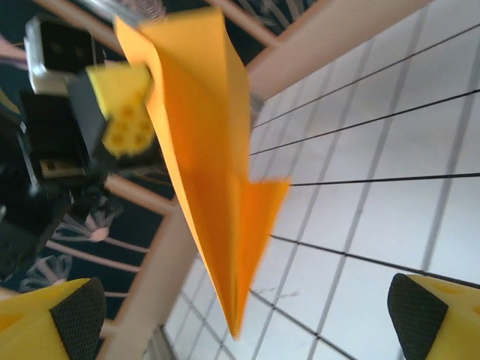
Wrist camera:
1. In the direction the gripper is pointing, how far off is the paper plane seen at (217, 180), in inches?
Around 4.0 inches to go.
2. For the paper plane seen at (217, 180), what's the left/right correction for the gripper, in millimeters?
16 millimeters to the left to line up with the paper plane seen at (217, 180).
